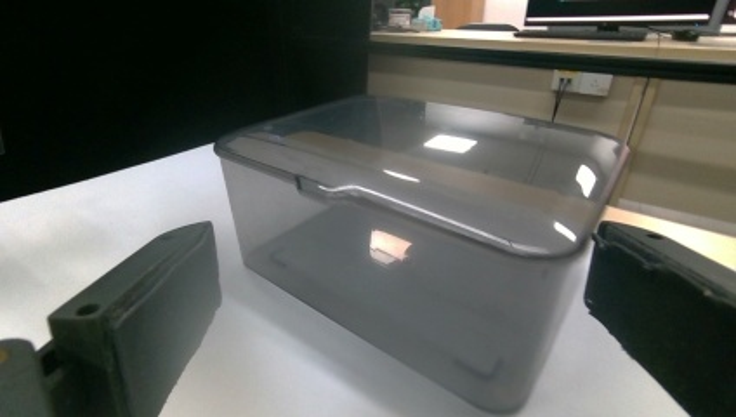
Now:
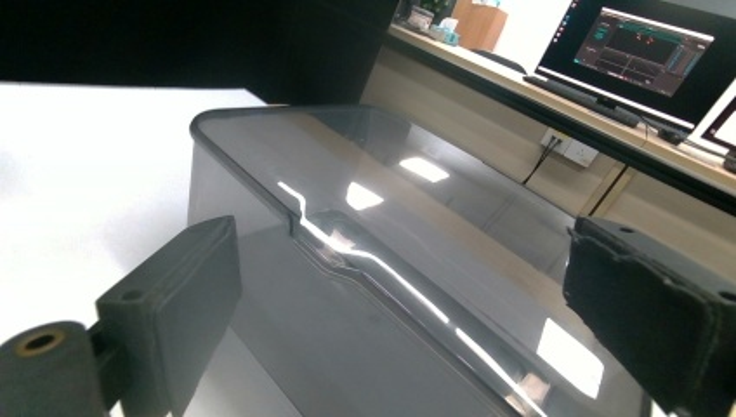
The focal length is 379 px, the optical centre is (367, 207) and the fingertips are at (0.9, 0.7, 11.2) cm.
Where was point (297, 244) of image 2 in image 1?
[305, 194]
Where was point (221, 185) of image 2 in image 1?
[250, 187]
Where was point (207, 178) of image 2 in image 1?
[239, 187]
